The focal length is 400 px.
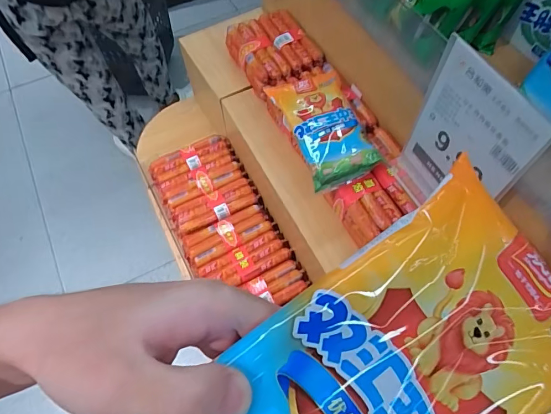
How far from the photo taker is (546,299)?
0.589ft

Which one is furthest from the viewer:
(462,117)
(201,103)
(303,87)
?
(201,103)

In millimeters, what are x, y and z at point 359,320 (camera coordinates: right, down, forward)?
(35, 47, 169)

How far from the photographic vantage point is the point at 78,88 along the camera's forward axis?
54.52 inches

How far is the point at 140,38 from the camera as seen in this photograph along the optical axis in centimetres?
150.9

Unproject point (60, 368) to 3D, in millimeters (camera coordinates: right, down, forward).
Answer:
(-85, 64, 159)

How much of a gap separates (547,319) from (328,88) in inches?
20.68

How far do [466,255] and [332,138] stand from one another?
44.8 centimetres

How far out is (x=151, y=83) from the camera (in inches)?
66.82

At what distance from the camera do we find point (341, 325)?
0.552 ft

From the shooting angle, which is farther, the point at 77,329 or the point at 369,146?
the point at 369,146

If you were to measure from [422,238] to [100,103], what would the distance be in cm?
148.1

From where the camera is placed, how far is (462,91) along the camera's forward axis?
441 millimetres

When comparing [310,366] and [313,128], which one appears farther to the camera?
[313,128]

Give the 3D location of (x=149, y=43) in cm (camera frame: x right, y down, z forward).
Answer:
(-48.7, -63.0, 155.1)

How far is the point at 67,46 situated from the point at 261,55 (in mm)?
825

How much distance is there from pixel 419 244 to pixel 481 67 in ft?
1.028

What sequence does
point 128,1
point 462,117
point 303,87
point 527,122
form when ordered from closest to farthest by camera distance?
point 527,122, point 462,117, point 303,87, point 128,1

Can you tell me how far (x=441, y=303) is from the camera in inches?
6.65

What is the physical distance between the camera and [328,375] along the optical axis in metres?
0.160

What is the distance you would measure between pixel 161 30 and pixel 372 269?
2.137 metres

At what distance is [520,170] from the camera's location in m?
0.410

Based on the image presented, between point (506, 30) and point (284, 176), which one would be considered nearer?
point (506, 30)
